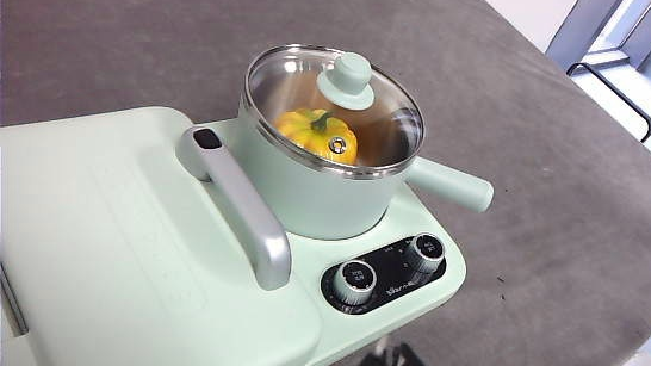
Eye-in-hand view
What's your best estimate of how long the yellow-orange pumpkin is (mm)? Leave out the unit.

67

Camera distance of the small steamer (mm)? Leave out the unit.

425

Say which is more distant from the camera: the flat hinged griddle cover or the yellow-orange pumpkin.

yellow-orange pumpkin

